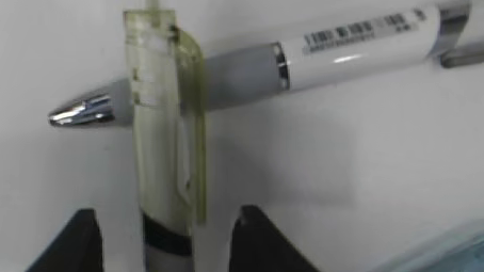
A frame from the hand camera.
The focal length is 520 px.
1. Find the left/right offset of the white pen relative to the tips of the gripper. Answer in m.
right by 0.064
